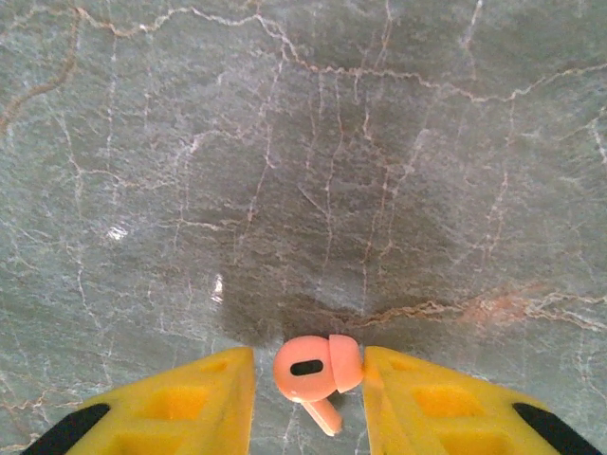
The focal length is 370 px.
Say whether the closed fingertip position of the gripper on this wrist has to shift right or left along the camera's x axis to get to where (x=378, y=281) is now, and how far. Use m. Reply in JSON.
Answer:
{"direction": "right", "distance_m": 0.017}

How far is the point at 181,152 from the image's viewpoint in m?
0.08

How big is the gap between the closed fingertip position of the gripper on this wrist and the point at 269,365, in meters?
0.01

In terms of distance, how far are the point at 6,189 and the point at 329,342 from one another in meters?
0.09

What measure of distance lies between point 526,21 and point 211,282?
8.8 cm

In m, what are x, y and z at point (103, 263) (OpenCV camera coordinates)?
(-0.054, 0.010, 0.097)

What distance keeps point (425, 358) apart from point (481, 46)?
7.4 cm

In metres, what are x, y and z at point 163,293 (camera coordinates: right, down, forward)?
(-0.038, 0.018, 0.098)

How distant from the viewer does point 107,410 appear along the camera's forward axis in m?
0.06

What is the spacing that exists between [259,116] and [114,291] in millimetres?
62

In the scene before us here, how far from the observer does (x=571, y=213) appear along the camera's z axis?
0.08 meters

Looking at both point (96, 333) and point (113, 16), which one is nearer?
point (113, 16)

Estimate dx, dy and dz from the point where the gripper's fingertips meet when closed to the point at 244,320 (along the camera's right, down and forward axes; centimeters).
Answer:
(-1.7, -1.0, 0.5)

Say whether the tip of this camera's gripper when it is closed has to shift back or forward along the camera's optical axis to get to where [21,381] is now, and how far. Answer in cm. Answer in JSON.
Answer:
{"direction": "forward", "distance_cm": 2.3}

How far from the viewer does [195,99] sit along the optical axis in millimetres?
79

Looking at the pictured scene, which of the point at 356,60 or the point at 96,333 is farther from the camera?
the point at 96,333

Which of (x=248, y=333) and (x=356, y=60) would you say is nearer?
(x=356, y=60)

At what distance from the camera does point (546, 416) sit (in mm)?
60

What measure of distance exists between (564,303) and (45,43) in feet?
0.43

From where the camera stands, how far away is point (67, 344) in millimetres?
108

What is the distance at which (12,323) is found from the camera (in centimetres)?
10.8

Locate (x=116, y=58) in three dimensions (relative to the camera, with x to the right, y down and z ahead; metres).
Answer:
(-0.041, -0.035, 0.078)

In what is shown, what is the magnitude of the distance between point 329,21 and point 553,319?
8.5 centimetres

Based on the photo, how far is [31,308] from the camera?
105 millimetres

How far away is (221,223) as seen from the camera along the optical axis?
0.09 metres
